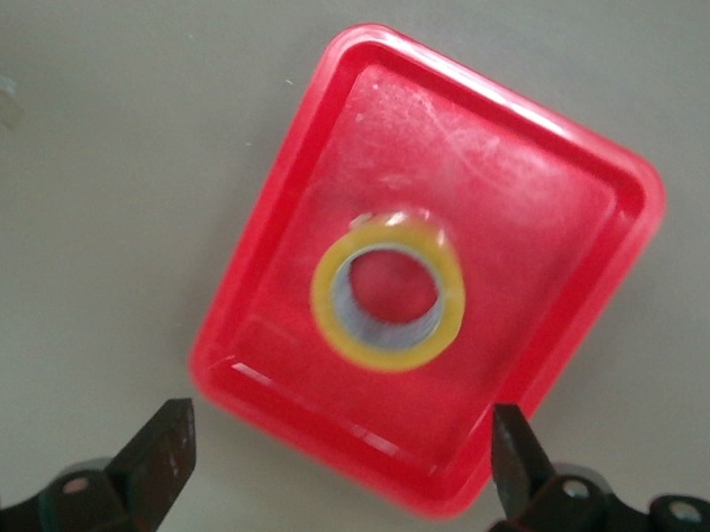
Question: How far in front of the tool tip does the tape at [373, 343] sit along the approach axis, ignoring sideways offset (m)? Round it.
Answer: Approximately 0.22 m.

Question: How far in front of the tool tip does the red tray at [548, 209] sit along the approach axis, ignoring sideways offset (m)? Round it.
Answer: Approximately 0.23 m.

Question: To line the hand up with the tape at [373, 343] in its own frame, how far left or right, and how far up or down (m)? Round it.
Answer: 0.01 m to the right, 0.05 m down.

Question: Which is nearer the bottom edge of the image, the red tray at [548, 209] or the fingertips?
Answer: The fingertips.

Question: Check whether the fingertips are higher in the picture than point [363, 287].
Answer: No.

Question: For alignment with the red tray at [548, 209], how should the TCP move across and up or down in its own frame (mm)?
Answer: 140 mm to the right, 50 mm up.

